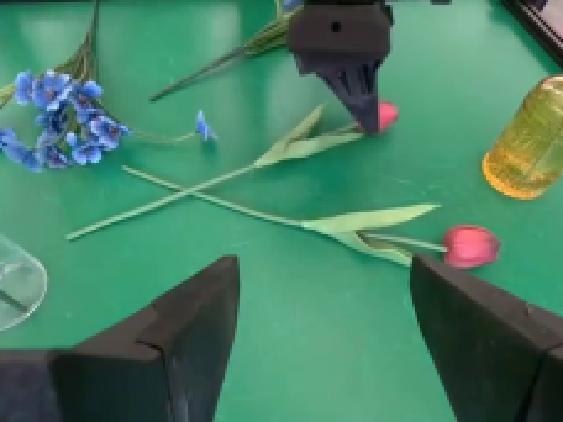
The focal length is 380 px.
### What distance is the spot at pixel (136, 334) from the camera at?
The spot at pixel (136, 334) sits about 2.4 inches away.

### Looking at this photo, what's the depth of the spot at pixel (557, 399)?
Roughly 2.2 inches.

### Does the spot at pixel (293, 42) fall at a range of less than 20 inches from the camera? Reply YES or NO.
YES.

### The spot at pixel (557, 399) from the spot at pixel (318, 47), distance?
approx 8.4 inches

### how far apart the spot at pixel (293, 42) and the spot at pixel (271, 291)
roughly 7.0 inches

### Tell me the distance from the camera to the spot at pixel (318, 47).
The depth is 9.0 inches.

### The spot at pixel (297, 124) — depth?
Around 15.7 inches.

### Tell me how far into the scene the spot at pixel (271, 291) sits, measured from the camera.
11.7 inches.

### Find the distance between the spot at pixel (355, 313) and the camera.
11.4 inches, roughly.

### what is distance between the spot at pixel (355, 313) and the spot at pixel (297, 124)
8.1 inches

